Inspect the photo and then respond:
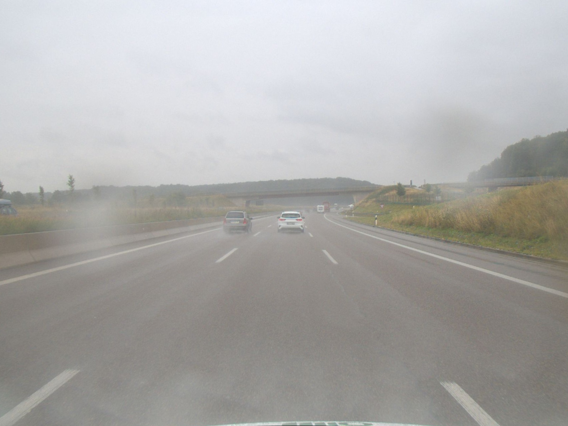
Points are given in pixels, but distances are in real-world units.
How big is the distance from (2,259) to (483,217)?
28275 mm

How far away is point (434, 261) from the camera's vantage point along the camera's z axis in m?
17.8

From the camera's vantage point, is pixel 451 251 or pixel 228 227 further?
pixel 228 227

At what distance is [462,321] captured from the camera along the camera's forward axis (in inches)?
319

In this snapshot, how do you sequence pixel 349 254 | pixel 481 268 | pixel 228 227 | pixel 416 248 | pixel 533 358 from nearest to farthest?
pixel 533 358
pixel 481 268
pixel 349 254
pixel 416 248
pixel 228 227

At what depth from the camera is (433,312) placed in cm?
873

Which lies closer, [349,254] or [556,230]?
[349,254]

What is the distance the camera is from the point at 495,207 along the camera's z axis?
36.9 m

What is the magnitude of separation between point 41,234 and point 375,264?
379 inches

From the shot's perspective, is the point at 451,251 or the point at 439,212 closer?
the point at 451,251

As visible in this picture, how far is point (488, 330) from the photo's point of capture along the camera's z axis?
7413 millimetres

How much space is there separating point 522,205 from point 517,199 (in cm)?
118

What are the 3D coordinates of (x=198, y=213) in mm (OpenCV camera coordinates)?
(-7076, 65, 47667)

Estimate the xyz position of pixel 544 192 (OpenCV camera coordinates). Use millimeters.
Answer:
(14608, -1089, 31790)

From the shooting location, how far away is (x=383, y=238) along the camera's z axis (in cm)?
3177

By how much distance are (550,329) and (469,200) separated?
35.4 m

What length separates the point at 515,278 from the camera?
13375mm

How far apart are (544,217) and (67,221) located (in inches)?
848

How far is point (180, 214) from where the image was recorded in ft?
132

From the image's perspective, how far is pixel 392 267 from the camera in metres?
15.9

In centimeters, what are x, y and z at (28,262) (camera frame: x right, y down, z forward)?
(-694, 128, 1579)

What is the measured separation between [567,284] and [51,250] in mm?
13879

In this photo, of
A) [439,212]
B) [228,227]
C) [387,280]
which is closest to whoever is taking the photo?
[387,280]
